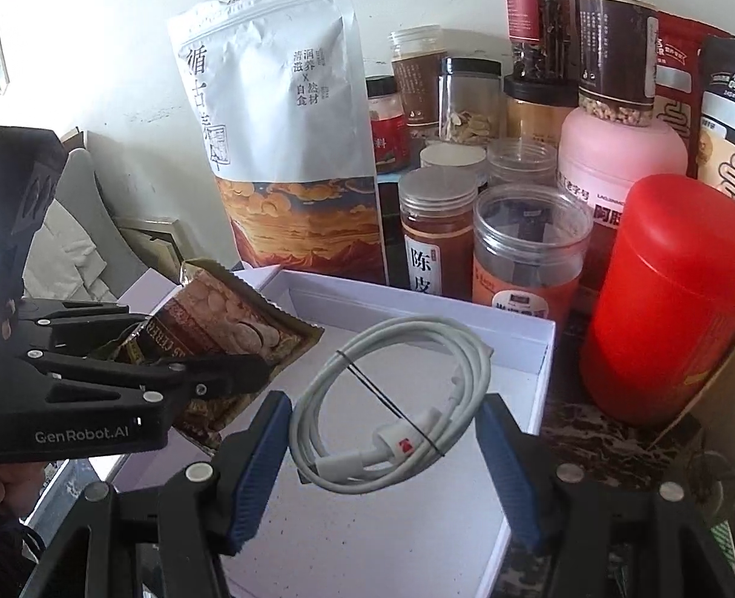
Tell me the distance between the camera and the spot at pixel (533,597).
15 cm
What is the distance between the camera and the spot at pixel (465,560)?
17 cm
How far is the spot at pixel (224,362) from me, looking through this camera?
15 cm
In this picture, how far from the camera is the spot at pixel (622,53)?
16 cm
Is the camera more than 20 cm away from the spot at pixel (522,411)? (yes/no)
yes
